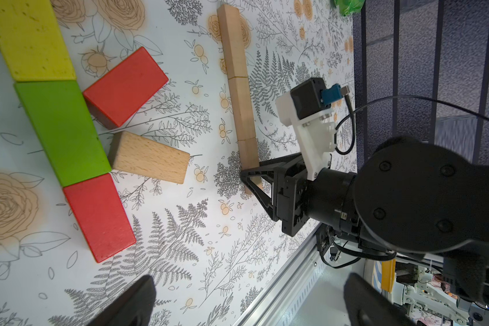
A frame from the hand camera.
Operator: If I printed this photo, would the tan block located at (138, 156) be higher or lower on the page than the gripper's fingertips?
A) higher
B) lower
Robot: A) higher
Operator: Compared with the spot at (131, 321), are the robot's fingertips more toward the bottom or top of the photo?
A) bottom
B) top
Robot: B) top
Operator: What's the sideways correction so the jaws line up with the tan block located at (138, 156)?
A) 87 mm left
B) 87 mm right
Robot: A) 87 mm left
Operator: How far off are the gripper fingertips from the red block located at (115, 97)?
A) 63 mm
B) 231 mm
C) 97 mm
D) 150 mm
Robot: D) 150 mm
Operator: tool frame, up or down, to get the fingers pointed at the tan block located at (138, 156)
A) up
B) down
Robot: A) up
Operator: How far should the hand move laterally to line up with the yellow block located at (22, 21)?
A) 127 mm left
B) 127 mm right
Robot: A) 127 mm left
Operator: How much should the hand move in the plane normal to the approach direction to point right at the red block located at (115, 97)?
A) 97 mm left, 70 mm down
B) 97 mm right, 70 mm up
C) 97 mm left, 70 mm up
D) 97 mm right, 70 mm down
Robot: C) 97 mm left, 70 mm up
